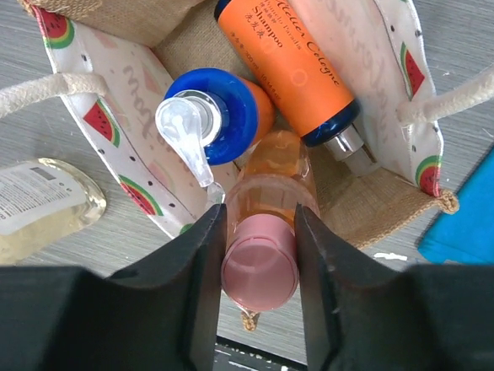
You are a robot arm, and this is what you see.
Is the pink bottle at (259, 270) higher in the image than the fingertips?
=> No.
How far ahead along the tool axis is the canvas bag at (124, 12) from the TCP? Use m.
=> Roughly 0.132m.
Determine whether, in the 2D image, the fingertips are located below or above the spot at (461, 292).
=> The fingertips appear above the spot at (461, 292) in the 2D image.
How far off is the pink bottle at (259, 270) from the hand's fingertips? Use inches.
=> It's 1.5in.
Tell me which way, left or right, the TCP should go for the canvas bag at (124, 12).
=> Confirmed: left.
